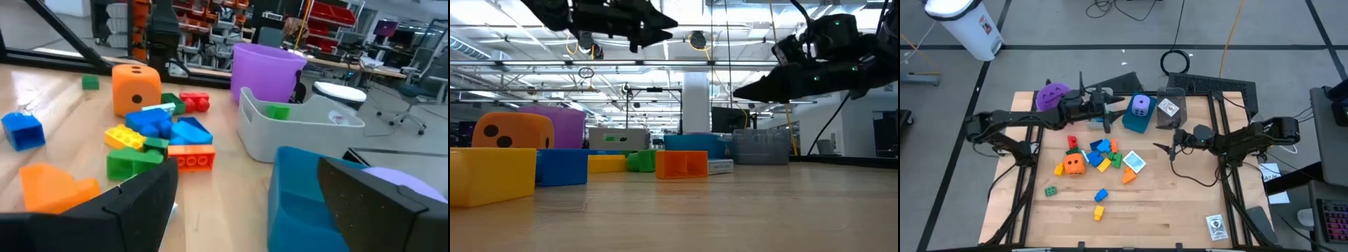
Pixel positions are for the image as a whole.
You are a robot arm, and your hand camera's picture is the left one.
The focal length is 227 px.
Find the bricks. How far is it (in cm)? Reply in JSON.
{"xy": [150, 133], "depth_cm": 34.2}
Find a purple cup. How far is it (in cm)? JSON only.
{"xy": [269, 70], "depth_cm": 48.4}
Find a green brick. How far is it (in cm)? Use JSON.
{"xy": [277, 111], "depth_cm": 42.0}
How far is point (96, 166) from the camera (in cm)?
29.0
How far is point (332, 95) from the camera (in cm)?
182.3
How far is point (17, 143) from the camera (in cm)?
28.6
